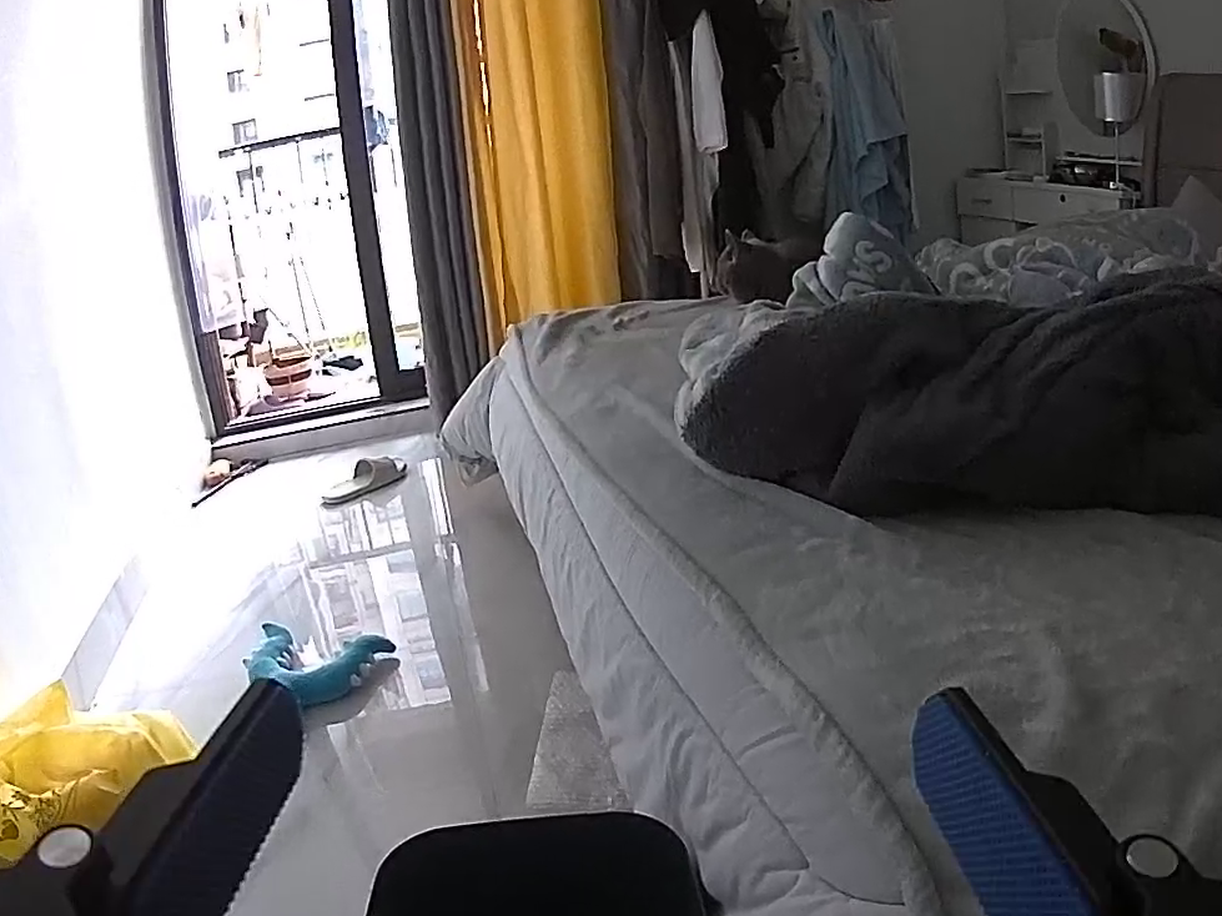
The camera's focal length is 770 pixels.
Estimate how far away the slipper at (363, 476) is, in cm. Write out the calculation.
Physical span ≈ 21.8 cm
Endpoints: (324, 492), (401, 461)
Apparent span = √((401 − 324)² + (492 − 461)²) = 83 px
Distance from the camera = focal length × physical span ÷ apparent span = 770 × 21.8 ÷ 83 = 202.2 cm
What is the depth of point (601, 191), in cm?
208.1
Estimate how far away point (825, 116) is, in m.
2.032
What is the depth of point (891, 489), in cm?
53.8
